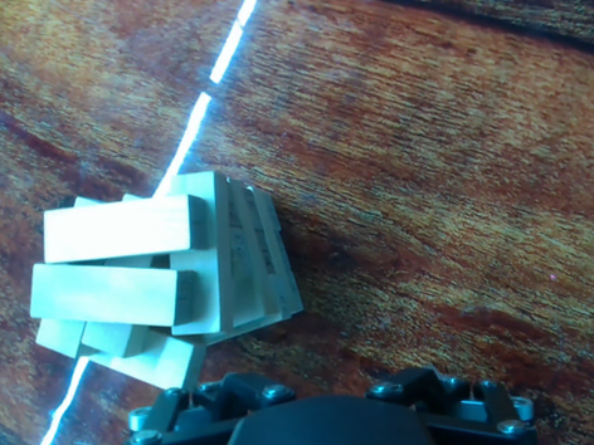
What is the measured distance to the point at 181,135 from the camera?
0.38 m

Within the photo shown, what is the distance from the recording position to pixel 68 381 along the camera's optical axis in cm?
39.0

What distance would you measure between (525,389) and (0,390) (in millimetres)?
343

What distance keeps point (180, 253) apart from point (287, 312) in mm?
73

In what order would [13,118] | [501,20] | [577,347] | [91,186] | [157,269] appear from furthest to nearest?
[13,118] > [91,186] > [501,20] > [577,347] > [157,269]

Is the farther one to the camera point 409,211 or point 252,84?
point 252,84

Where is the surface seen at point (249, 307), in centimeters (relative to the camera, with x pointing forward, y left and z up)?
(28.7, 2.3, -4.2)

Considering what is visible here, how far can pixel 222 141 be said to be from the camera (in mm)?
370

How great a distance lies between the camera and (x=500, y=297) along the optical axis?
304 millimetres

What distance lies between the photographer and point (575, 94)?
30.1cm

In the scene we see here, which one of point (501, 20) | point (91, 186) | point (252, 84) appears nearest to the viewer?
point (501, 20)

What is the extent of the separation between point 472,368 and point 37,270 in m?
0.23

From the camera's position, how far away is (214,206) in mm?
269

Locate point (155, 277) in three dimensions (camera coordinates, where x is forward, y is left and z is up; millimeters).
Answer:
(258, 62, -24)

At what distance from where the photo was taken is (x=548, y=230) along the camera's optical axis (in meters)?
0.30

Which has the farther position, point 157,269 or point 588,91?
point 588,91

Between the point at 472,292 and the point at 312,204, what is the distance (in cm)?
10.7

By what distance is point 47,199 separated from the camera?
16.17 inches

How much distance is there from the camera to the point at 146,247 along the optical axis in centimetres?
26.1

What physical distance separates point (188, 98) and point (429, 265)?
19.2cm

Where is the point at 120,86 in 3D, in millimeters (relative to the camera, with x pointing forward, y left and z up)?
(400, 120, 93)

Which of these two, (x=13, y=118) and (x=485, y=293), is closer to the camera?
(x=485, y=293)

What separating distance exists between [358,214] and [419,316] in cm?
6.9
